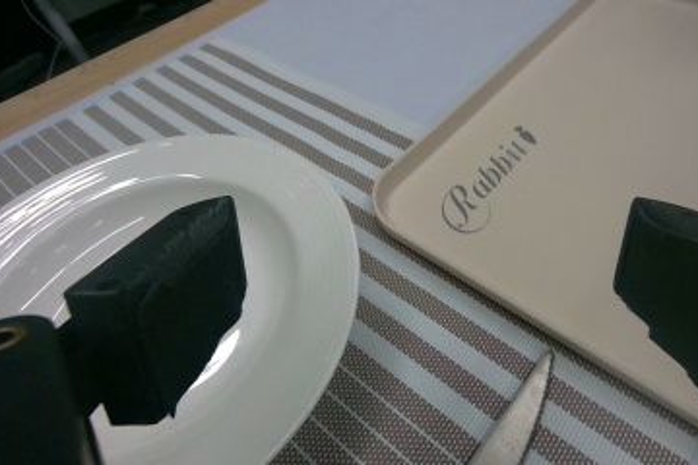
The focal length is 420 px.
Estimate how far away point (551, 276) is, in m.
0.224
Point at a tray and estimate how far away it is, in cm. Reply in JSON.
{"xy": [644, 105], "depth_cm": 30.5}
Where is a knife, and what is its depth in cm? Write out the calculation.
Pixel: (526, 407)
Endpoints: (509, 406), (536, 424)
Size in pixels = √((536 − 509)² + (424 − 406)²) = 32 px
True size ≈ 1.3 cm
Distance = focal length × true size / size in pixels = 420 × 1.3 / 32 = 17.1 cm
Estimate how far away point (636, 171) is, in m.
0.267
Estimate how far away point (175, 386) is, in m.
0.067
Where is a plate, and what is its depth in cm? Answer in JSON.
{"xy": [70, 221], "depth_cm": 23.5}
